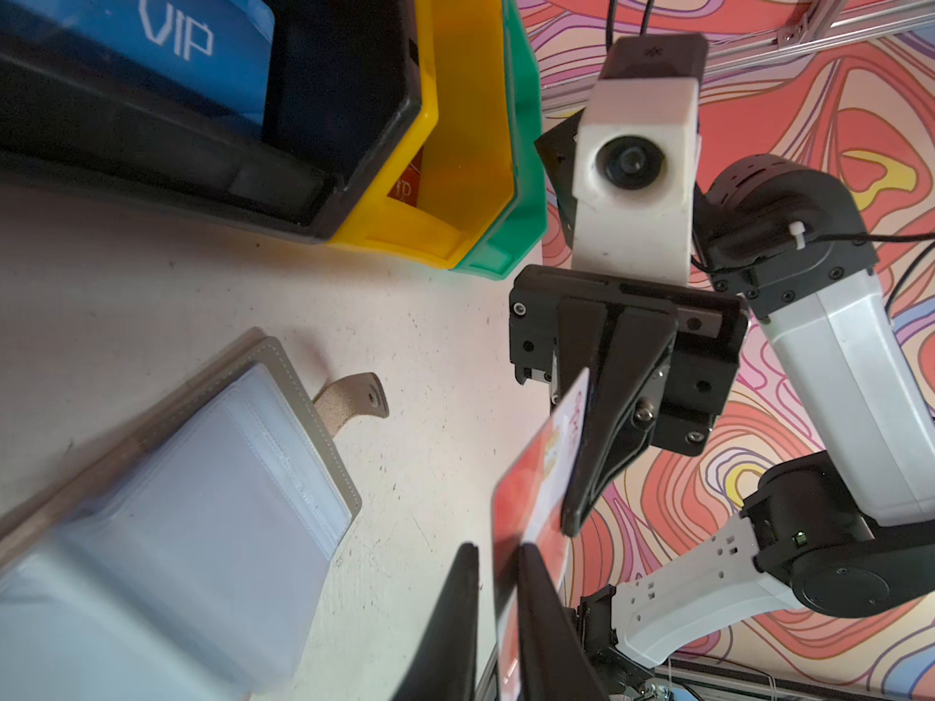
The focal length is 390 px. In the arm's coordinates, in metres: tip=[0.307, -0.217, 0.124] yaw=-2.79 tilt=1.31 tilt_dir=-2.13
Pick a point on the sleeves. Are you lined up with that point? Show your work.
Sleeves: pixel (205, 485)
Going straight down, the gripper lands at: (188, 533)
Error right in the picture: about 0.005 m
Error up in the picture: about 0.013 m
Picture right, in the arm's axes = (cos(yaw), sin(yaw)) = (cos(-2.79), sin(-2.79)) = (-0.939, -0.344)
Picture up, in the arm's axes = (-sin(yaw), cos(yaw)) = (0.344, -0.939)
Move = error right * picture right + error up * picture up = 0.005 * (-0.939, -0.344) + 0.013 * (0.344, -0.939) = (0.000, -0.014) m
Target = tip + move = (0.307, -0.217) + (0.000, -0.014) = (0.307, -0.231) m
Distance to move = sqrt(0.000^2 + (-0.014)^2) = 0.014 m
Lined up (within 0.02 m)? 0.014 < 0.02, so yes
